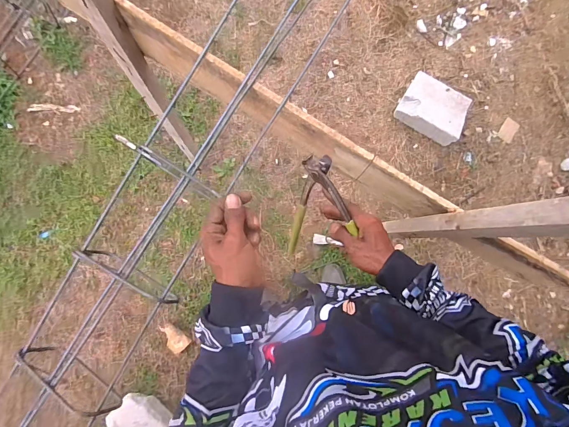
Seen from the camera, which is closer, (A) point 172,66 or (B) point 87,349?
(A) point 172,66

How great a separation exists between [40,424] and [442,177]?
1820 mm

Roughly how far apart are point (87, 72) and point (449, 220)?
60.61 inches

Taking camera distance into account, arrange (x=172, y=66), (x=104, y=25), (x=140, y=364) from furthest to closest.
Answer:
(x=140, y=364) → (x=172, y=66) → (x=104, y=25)

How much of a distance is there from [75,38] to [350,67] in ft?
3.780

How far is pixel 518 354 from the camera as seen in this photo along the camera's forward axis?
1.126 feet

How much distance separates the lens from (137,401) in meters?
1.249

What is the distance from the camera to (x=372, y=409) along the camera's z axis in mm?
237

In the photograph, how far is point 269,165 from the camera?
1394 mm

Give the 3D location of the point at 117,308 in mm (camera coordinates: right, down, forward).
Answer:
(-656, 378, 1360)

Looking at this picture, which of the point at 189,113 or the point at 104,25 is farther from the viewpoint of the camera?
the point at 189,113

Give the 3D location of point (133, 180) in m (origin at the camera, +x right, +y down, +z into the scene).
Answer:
(-0.609, -0.136, 1.391)

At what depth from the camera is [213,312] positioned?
0.376m

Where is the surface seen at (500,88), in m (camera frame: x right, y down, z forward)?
(0.987, -0.569, 1.409)

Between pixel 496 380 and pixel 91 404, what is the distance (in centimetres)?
151.2

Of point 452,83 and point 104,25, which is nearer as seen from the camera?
point 104,25

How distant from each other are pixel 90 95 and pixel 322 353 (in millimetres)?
1535

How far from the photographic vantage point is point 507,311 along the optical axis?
1308mm

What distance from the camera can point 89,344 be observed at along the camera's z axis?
132.8cm

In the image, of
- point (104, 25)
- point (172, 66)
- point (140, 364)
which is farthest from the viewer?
point (140, 364)

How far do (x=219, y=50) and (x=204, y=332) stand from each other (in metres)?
1.356

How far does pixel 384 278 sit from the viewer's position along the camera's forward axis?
0.451m

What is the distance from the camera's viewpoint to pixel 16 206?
138.7cm
